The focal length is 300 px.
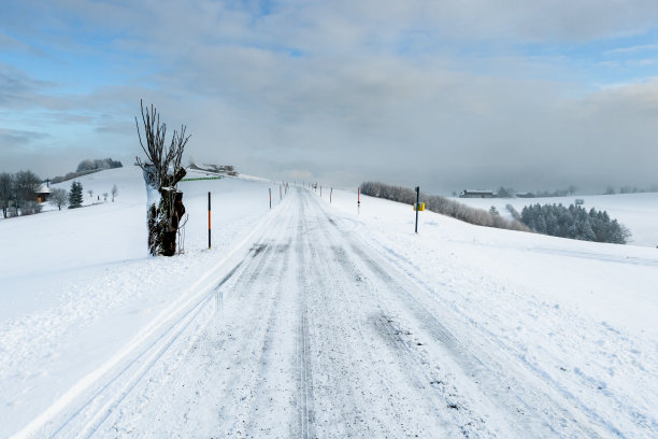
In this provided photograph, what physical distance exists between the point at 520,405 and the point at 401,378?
3.63 feet

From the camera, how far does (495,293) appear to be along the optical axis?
6055mm

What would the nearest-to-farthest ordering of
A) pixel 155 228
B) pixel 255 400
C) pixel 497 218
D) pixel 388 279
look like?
pixel 255 400, pixel 388 279, pixel 155 228, pixel 497 218

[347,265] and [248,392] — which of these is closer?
[248,392]

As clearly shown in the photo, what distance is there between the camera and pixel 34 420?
2586 millimetres

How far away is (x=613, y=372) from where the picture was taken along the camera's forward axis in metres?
3.42

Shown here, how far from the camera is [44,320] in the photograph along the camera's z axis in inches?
179

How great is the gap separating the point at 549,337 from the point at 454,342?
4.71ft

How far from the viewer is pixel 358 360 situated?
3523mm

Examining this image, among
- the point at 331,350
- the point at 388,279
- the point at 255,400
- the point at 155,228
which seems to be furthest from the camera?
the point at 155,228

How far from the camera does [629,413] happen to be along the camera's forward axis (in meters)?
2.78

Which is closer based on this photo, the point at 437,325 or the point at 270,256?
the point at 437,325

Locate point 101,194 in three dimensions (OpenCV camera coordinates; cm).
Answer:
(-5550, -617, 7381)

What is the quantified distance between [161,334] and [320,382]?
244 centimetres

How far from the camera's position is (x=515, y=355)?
3.74 m

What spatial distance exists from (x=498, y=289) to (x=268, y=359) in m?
5.04

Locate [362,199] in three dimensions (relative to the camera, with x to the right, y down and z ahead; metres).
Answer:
(6.60, -3.88, 58.94)

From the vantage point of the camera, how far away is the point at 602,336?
14.2ft

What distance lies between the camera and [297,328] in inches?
170

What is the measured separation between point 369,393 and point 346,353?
0.76 metres

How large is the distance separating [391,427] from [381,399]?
35 centimetres

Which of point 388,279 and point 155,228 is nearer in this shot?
point 388,279

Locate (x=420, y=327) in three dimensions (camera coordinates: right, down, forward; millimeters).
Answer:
(1354, 1591, 4453)
